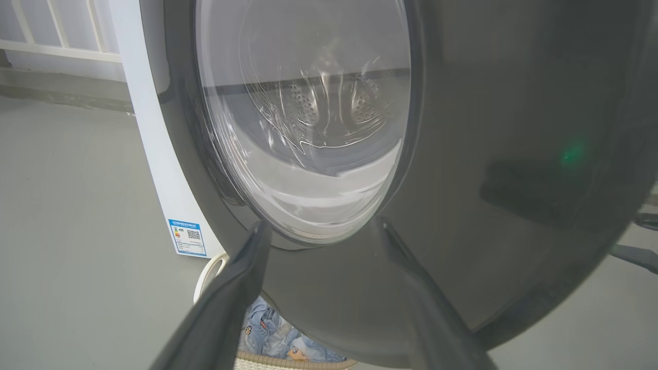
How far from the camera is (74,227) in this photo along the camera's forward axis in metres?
0.601

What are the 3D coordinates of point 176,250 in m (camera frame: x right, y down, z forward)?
(-0.353, 0.164, 0.573)

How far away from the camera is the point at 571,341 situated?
565mm

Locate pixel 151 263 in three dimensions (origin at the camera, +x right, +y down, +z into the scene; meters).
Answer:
(-0.407, 0.193, 0.565)

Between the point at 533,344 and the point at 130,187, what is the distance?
3.750 ft

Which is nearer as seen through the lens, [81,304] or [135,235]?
[81,304]

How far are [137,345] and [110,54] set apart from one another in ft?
3.868

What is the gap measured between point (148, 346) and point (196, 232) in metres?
0.213

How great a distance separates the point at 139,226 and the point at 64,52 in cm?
98.3

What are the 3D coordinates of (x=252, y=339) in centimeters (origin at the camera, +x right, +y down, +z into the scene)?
(-12.7, 26.5, 41.2)

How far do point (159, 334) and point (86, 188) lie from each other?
0.547m

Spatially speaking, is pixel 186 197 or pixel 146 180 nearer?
pixel 186 197

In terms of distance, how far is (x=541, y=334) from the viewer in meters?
0.571

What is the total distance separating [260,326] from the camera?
0.416 meters

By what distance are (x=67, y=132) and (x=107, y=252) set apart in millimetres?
702

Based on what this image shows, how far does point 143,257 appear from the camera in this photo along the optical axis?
57.7cm

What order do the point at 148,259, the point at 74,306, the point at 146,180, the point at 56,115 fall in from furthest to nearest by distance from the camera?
1. the point at 56,115
2. the point at 146,180
3. the point at 148,259
4. the point at 74,306

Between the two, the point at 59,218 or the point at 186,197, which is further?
the point at 59,218

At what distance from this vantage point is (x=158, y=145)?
1.377ft

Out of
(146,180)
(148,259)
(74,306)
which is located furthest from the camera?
(146,180)

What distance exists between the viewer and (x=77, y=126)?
96.6 centimetres

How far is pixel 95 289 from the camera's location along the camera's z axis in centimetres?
49.5

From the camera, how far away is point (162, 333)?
455mm
